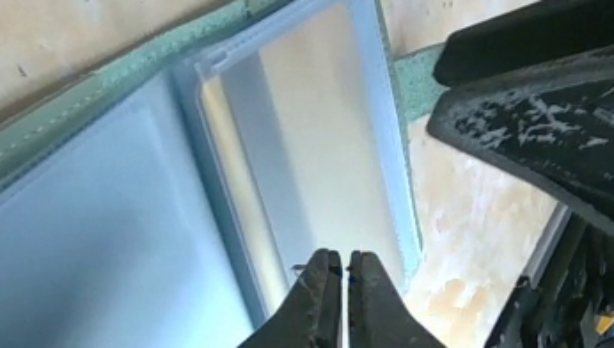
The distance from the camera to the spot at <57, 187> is 136mm.
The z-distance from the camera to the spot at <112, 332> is 150mm.
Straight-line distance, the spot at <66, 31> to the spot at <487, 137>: 90mm.
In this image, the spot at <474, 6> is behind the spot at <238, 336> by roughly 99mm.
